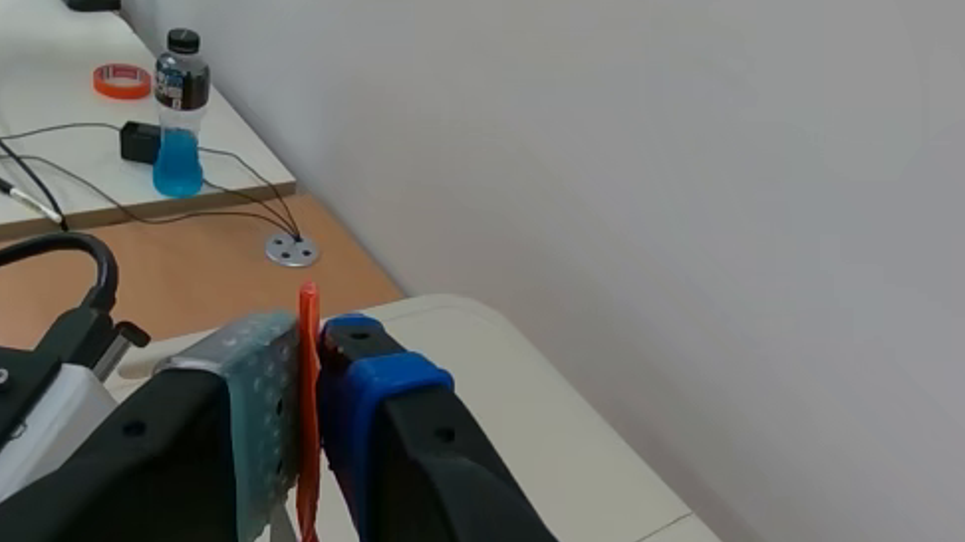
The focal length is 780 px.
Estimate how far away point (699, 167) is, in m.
0.644
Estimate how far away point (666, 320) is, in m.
0.706
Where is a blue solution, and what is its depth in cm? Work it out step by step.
Position in the image: (179, 171)
Endpoints: (177, 130), (177, 197)
Size in the image = 197 - 130 = 67 px
True size ~ 9.2 cm
Depth = focal length * true size / size in the image = 780 * 9.2 / 67 = 107.1 cm
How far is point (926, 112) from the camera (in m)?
0.501
